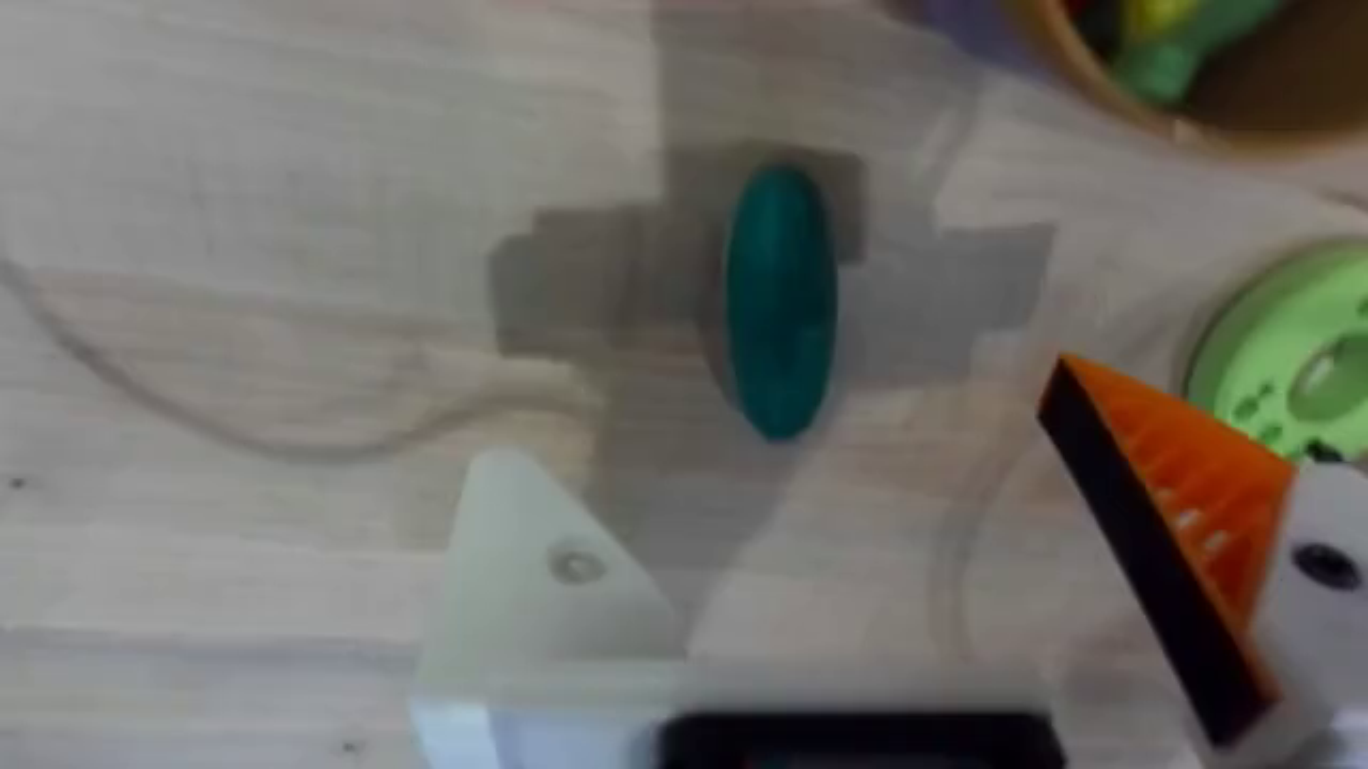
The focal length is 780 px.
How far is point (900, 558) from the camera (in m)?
0.310
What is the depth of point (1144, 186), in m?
0.264
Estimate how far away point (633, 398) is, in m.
0.267
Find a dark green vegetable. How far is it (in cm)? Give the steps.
Location: (779, 300)
Opposite edges: (781, 165), (781, 438)
Size in pixels = 438 - 165 = 273 px
Actual size ≈ 8.5 cm
Depth = focal length × actual size / size in pixels = 780 × 8.5 / 273 = 24.3 cm
